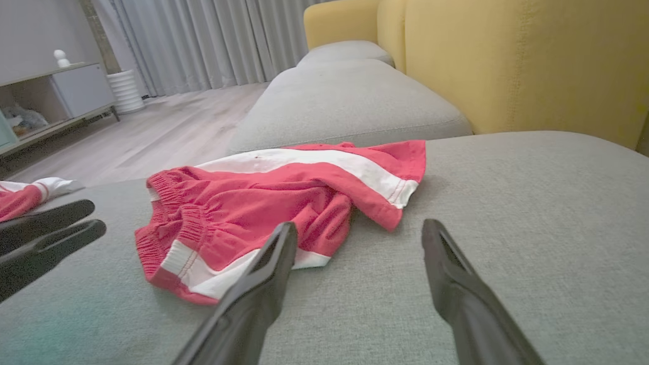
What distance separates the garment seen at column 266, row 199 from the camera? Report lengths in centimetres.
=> I'd estimate 26.3 centimetres.
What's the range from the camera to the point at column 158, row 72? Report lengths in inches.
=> The depth is 148.8 inches.
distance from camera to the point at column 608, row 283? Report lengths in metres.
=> 0.187 metres or so.
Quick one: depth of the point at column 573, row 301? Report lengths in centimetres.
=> Approximately 18.1 centimetres.
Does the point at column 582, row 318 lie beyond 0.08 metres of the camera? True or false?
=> true
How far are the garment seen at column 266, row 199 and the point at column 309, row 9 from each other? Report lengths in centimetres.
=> I get 292.3 centimetres.
